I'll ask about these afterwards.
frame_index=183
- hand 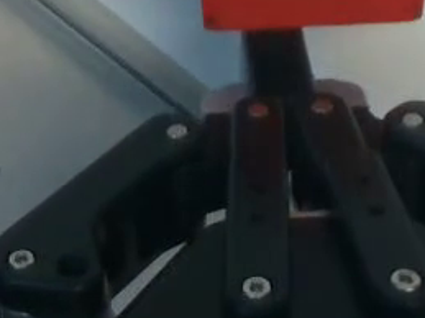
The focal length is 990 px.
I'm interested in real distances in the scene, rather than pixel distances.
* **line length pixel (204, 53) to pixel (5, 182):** 8.5cm.
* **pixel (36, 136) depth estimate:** 32.1cm.
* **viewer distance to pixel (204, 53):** 29.6cm.
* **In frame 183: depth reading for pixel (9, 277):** 15.9cm.
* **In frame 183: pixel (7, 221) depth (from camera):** 34.1cm.
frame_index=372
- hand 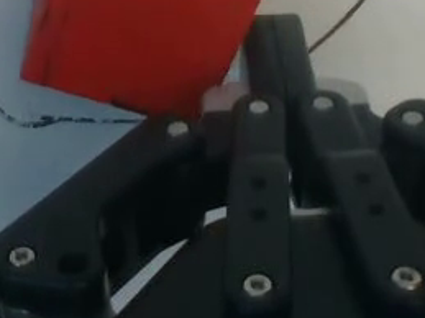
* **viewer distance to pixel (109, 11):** 23.3cm.
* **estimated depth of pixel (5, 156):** 32.6cm.
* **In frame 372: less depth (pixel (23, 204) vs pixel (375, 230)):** Pixel (375, 230).
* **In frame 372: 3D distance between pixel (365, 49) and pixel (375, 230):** 16.5cm.
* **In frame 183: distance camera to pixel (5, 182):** 33.2cm.
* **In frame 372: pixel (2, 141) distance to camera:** 32.2cm.
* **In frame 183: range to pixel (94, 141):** 32.2cm.
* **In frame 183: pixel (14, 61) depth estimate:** 30.6cm.
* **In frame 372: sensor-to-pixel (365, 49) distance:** 31.2cm.
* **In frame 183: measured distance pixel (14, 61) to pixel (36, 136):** 2.8cm.
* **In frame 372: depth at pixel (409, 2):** 30.3cm.
